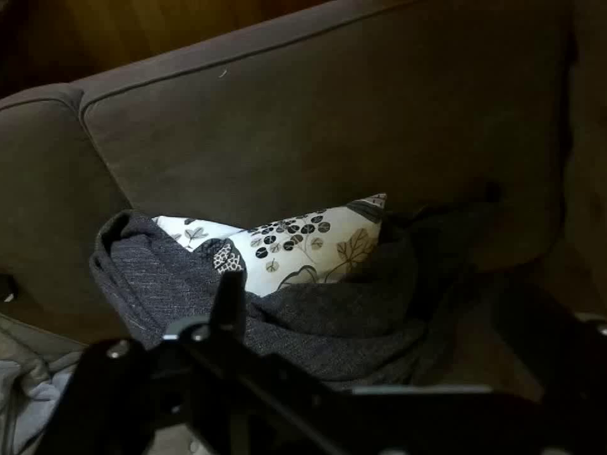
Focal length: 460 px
From where the picture was taken, the spot at [182, 32] is about 44 inches away.
The distance between the lens and the spot at [431, 57] is 29 inches.
Of the spot at [205, 37] and the spot at [224, 251], the more distant from the viewpoint is the spot at [205, 37].
Between the spot at [68, 274] and the spot at [542, 97], the greater distance from the camera belongs to the spot at [68, 274].
A straight line from the spot at [68, 274] to the spot at [182, 32] would be 25 inches long.
The spot at [542, 97] and the spot at [224, 251] sit about 23 inches from each other.
